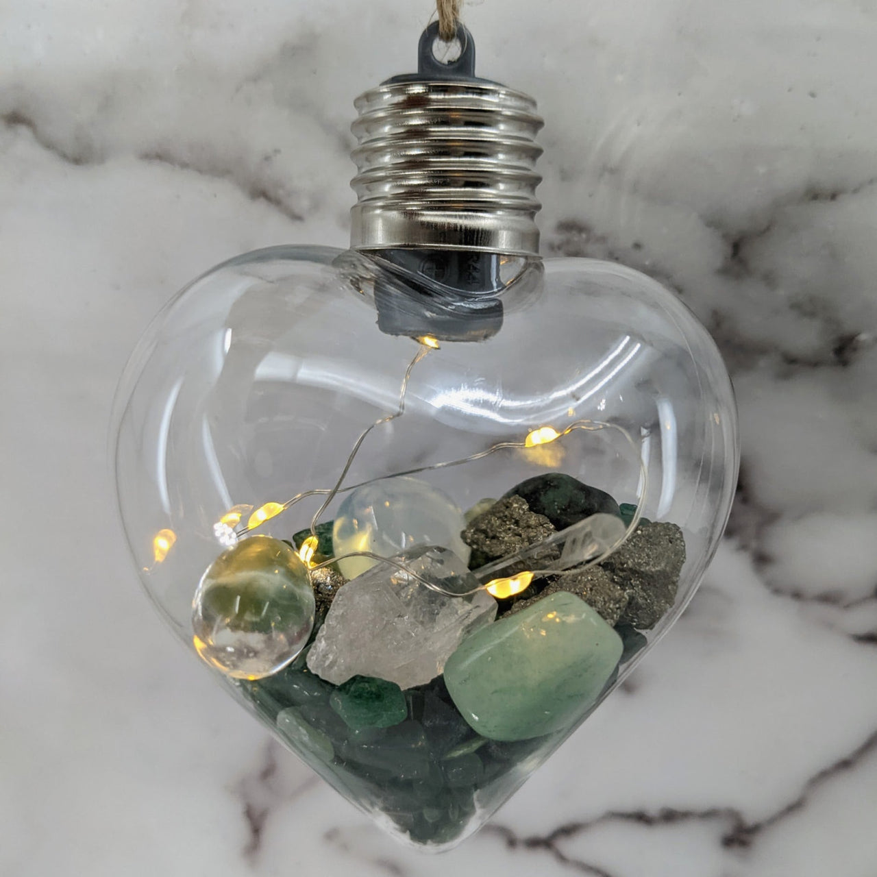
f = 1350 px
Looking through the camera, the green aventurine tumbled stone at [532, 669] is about 184 mm away.
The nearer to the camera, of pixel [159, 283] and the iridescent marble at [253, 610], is the iridescent marble at [253, 610].
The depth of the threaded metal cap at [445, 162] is 188 mm.
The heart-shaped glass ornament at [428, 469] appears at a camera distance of 192 mm.
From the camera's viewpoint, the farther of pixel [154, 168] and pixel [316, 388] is pixel [154, 168].
